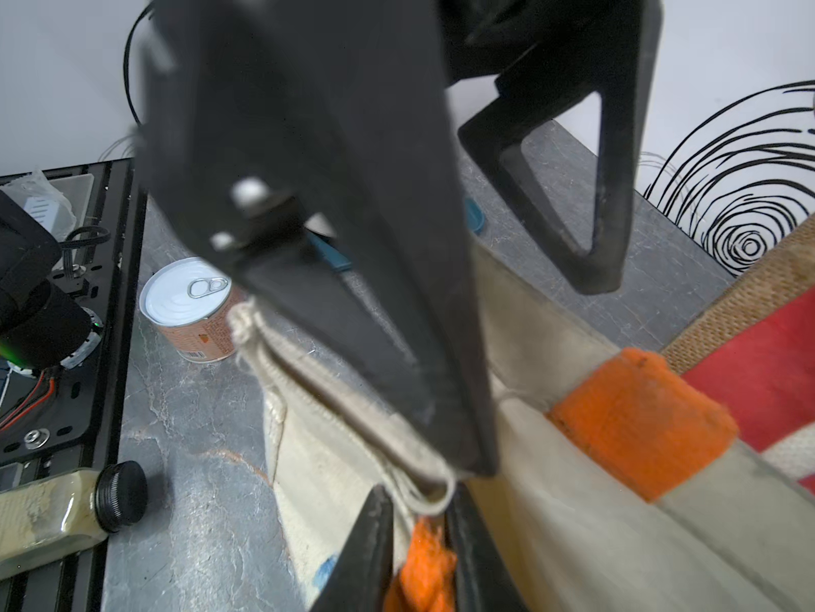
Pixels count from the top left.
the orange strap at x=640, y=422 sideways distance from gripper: Right 6.0 cm.
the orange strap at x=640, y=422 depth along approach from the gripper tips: 0.9 cm.
